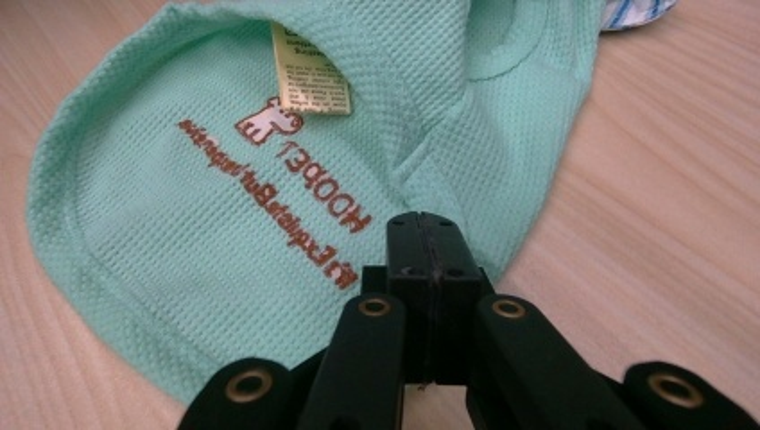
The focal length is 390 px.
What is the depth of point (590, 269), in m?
0.123
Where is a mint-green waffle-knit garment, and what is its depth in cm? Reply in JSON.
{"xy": [214, 201], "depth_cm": 11.9}
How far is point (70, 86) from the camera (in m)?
0.169
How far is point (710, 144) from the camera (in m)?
0.139
